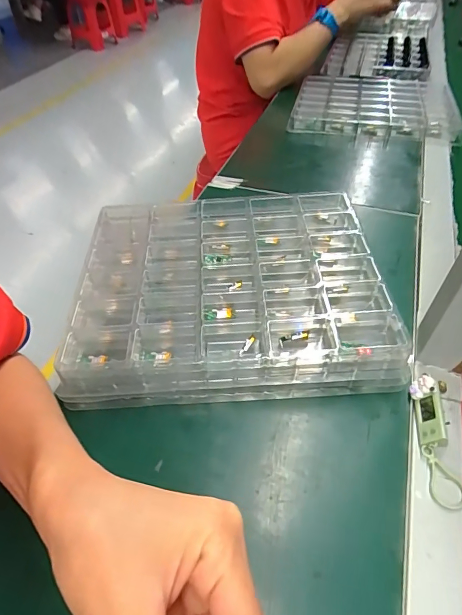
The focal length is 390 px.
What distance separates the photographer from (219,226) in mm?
454

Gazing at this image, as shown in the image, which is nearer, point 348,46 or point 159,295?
point 159,295

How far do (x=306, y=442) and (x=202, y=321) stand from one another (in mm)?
133

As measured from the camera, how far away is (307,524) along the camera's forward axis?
0.275 meters

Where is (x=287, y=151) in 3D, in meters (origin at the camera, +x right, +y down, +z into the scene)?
(0.102, -0.281, 0.700)

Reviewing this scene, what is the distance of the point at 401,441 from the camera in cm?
31.2

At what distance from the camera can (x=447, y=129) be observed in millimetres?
657

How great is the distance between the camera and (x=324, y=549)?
265 millimetres

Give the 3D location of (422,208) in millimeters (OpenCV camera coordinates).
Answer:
(263, -136, 533)

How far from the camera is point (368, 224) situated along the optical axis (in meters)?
0.515

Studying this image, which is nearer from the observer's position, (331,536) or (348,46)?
(331,536)

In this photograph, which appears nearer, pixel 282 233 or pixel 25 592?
pixel 25 592

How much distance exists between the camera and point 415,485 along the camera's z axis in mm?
291

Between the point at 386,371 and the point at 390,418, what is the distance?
0.127ft

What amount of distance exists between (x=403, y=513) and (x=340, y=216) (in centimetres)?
30.5

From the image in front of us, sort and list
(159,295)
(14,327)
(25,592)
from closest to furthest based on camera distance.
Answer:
(25,592) → (14,327) → (159,295)

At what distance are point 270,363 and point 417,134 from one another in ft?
1.836

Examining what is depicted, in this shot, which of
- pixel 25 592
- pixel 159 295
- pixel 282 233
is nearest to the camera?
pixel 25 592

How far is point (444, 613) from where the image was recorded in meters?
0.240

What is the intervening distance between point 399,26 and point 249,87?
0.640 meters

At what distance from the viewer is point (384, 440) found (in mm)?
313

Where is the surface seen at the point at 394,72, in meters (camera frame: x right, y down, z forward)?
(0.359, -0.515, 0.852)

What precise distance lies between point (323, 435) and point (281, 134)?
569 millimetres
